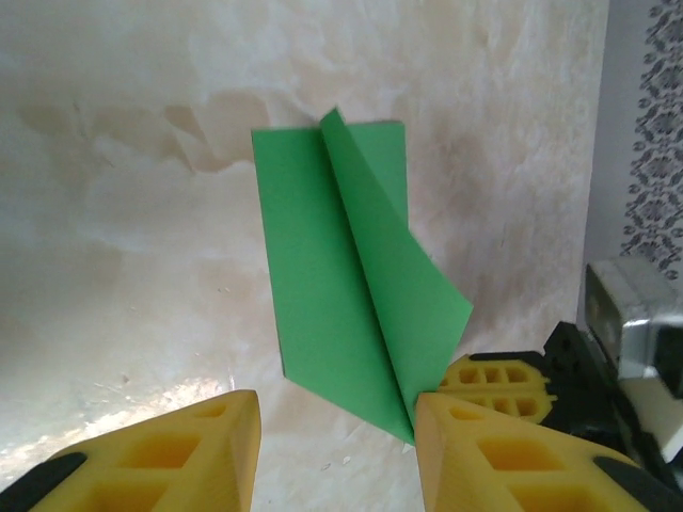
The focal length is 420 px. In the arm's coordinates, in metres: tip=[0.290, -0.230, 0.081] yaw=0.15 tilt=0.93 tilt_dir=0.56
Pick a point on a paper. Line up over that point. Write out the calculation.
Paper: at (370, 319)
Going straight down, the gripper lands at: (177, 347)
Error right in the image ≈ 0.100 m
Error up in the image ≈ -0.011 m (as if seen from straight overhead; perspective puts the point's pixel above the landing spot)
Image right, in the arm's axes = (cos(yaw), sin(yaw)) = (cos(0.15), sin(0.15)) = (0.989, 0.149)
Image up, in the arm's axes = (-sin(yaw), cos(yaw)) = (-0.149, 0.989)
Move = error right · image right + error up · image up = 0.100 · (0.989, 0.149) + (-0.011) · (-0.149, 0.989) = (0.101, 0.004) m
Goal = tip + move = (0.290, -0.230) + (0.101, 0.004) = (0.391, -0.226) m
Length of the move = √(0.101² + 0.004²) = 0.101 m
Lined up before moving (within 0.02 m)? 0.101 ≥ 0.02, so no
